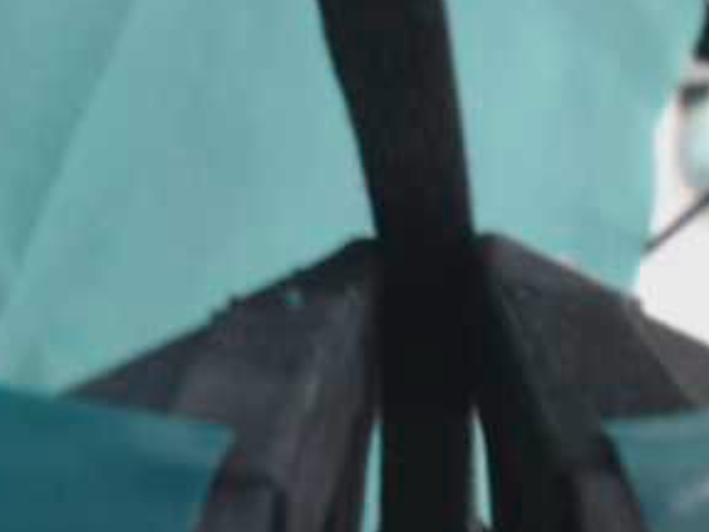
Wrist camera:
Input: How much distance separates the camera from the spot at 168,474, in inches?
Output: 3.3 inches
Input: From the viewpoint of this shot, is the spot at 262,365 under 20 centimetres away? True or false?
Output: True
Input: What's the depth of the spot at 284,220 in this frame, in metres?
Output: 0.494 metres
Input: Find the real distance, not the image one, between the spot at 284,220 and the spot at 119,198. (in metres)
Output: 0.071 metres
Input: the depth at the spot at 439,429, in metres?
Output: 0.157 metres
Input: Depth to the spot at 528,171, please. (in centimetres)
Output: 62.8 centimetres
